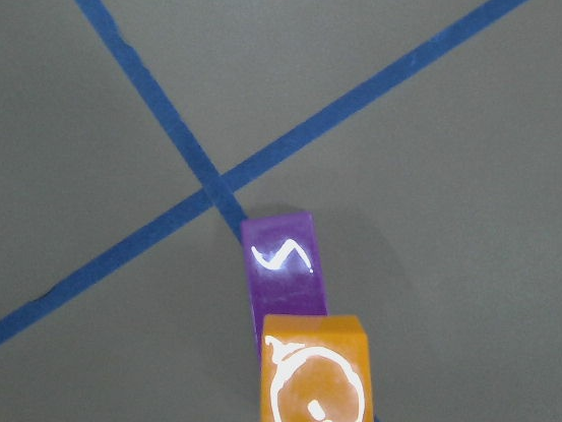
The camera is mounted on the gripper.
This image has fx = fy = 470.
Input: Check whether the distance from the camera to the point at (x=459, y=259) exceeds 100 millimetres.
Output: Yes.
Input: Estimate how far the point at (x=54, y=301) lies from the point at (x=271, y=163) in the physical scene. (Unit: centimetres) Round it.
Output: 12 centimetres.
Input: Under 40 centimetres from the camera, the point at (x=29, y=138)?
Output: Yes.
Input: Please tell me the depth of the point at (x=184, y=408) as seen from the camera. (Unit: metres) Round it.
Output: 0.22 metres.
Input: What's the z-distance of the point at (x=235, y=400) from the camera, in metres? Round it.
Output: 0.22 metres.
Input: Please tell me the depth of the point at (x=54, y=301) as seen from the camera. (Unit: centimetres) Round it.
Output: 22 centimetres.
